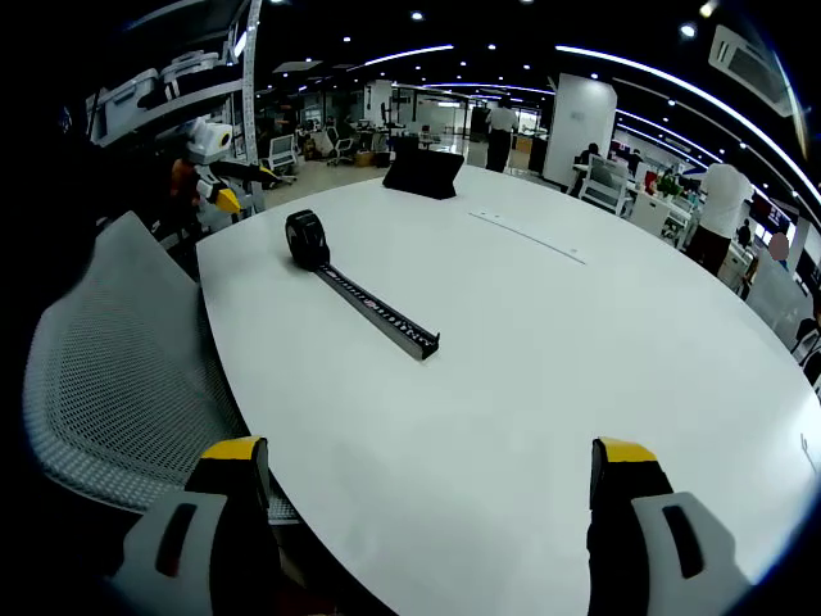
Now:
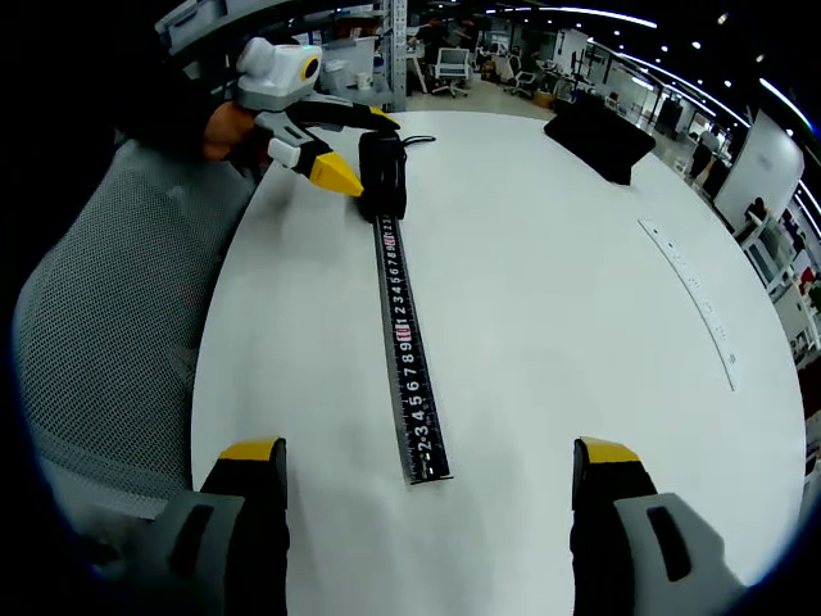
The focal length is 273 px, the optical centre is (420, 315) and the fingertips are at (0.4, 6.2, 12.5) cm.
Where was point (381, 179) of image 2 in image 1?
[306, 242]
